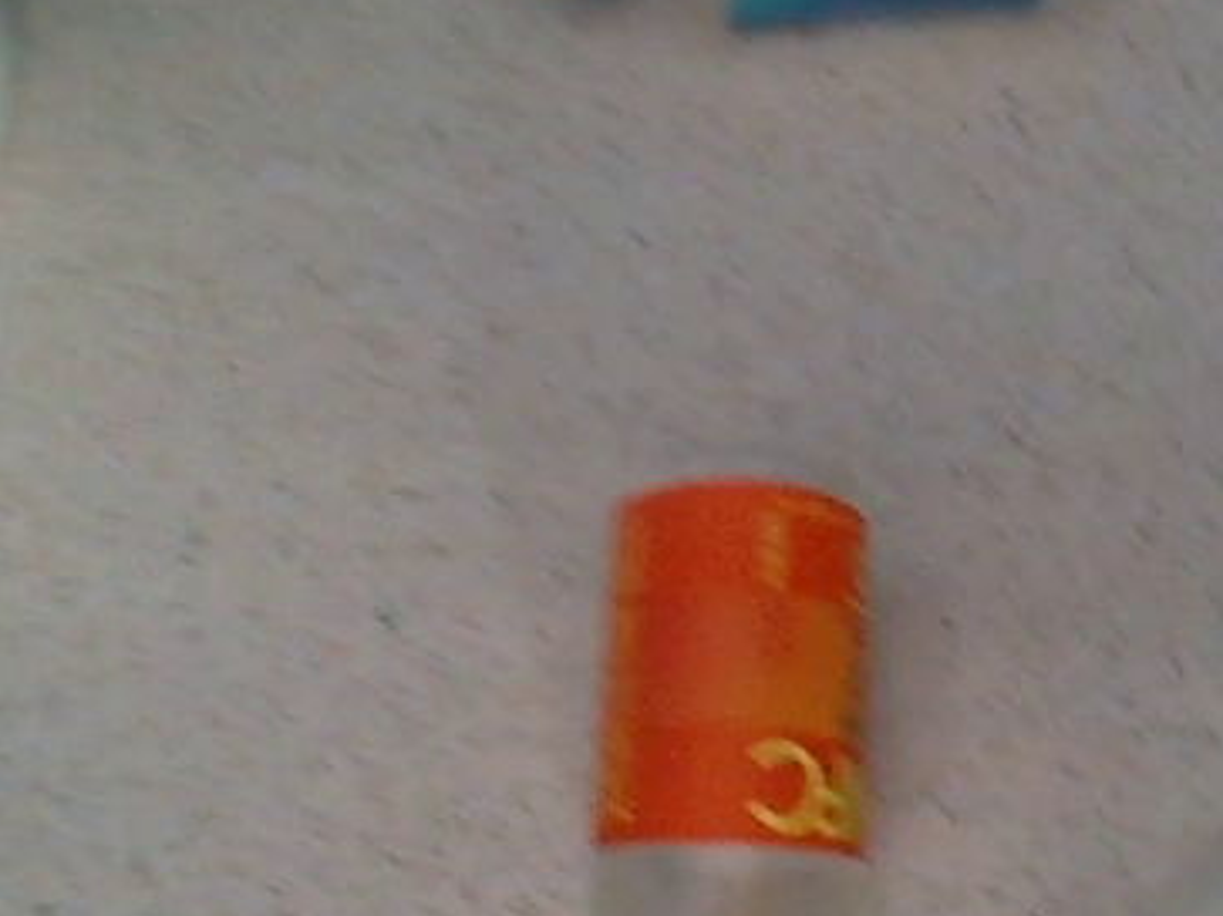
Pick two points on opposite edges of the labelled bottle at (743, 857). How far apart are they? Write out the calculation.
True span ≈ 5.4 cm
Edge pixels: (598, 857), (864, 857)
Span in the image = 864 - 598 = 266 px
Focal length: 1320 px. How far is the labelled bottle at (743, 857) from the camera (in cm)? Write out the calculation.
Depth = focal length * true span / span in the image = 1320 * 5.4 / 266 = 26.8 cm
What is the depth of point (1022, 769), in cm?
30.6
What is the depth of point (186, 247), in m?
0.397
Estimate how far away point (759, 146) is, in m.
0.374
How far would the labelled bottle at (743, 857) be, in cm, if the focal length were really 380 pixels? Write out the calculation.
Depth = focal length * true span / span in the image = 380 * 5.4 / 266 = 7.7 cm
